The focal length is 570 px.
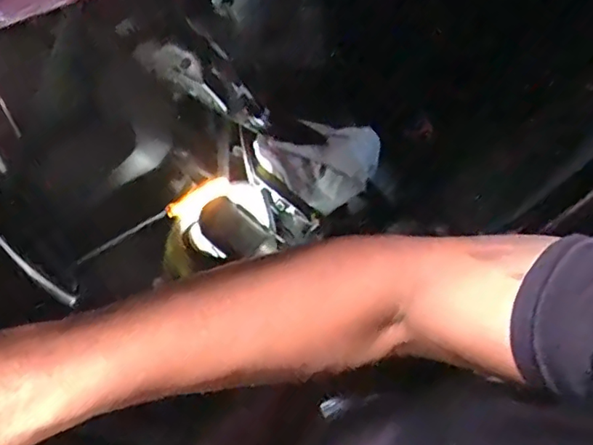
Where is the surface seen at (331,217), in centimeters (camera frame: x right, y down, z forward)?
(5.5, -0.8, 88.8)

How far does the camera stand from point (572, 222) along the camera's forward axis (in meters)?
0.635

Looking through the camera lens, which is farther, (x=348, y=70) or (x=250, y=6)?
(x=250, y=6)

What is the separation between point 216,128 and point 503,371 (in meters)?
0.733

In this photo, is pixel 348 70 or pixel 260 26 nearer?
pixel 348 70

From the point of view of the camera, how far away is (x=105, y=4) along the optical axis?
87.3 centimetres

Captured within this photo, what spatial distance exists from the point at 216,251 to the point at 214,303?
1.823 ft

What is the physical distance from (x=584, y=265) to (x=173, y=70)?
74.0cm

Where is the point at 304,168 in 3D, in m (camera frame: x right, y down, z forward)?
(0.010, -0.077, 0.803)

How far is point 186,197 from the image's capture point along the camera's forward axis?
2.833 feet

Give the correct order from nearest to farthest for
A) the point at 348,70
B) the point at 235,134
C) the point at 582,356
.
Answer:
the point at 582,356 → the point at 348,70 → the point at 235,134

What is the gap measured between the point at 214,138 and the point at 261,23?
202 mm

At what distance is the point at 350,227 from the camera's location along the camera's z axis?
88.1 centimetres

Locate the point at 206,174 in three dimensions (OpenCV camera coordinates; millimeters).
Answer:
(-150, -81, 936)

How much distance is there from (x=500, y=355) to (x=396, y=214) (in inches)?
22.28

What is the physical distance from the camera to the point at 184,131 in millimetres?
943

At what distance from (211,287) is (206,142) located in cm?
66.6

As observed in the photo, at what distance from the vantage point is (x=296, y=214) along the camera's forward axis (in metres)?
0.819

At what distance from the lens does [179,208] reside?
879 mm

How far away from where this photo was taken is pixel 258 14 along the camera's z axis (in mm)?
837

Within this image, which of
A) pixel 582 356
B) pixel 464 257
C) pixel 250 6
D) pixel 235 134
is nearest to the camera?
pixel 582 356

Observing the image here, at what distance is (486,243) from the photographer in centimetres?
32.7
